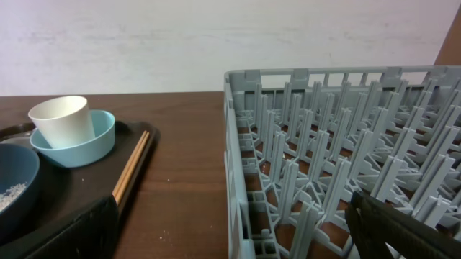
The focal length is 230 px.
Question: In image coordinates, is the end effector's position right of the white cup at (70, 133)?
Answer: Yes.

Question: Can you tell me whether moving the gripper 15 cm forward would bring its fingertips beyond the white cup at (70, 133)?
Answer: No.

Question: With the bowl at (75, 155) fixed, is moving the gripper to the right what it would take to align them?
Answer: No.

